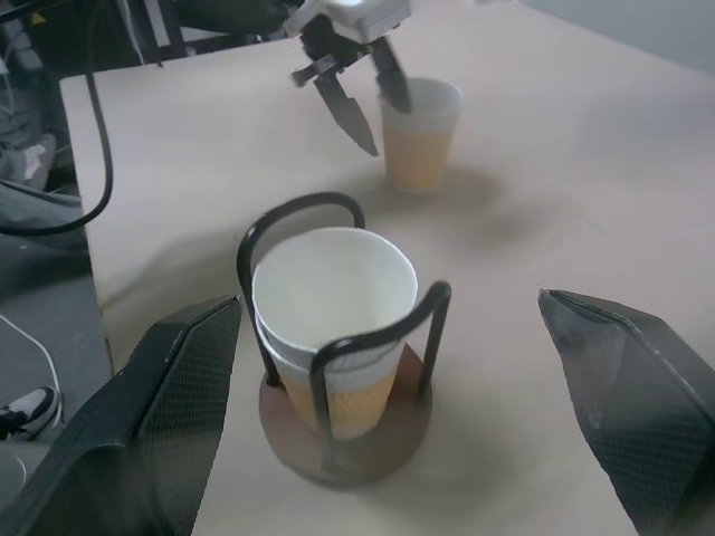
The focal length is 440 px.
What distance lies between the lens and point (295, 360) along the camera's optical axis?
183 mm

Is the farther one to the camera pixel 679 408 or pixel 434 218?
pixel 434 218

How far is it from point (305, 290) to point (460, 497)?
0.139m

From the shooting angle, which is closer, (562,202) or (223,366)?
(223,366)

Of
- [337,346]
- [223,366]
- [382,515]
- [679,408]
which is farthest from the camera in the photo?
[382,515]

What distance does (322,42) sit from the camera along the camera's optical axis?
0.311m

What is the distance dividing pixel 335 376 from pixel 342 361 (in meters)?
0.011

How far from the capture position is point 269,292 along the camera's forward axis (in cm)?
19.8

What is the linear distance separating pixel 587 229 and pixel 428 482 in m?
0.266

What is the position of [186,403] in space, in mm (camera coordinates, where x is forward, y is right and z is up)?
(70, -26, -22)

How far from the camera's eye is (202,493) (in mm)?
76

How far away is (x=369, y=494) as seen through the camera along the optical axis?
235 millimetres

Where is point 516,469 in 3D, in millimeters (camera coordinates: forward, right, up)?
(242, 91, -111)

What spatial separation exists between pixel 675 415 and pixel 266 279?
0.537 feet

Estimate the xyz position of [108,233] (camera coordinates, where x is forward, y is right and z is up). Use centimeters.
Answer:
(39.2, -21.7, 3.2)

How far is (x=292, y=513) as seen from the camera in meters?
0.229

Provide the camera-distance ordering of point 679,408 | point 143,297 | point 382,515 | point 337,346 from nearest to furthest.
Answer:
point 679,408 < point 337,346 < point 382,515 < point 143,297

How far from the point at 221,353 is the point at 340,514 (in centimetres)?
18.0

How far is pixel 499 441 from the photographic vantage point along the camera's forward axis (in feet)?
0.829

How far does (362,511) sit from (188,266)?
0.233 meters

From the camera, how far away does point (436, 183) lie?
42.1 centimetres

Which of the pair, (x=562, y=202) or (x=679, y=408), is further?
(x=562, y=202)

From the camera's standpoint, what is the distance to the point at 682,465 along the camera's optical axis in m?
0.061
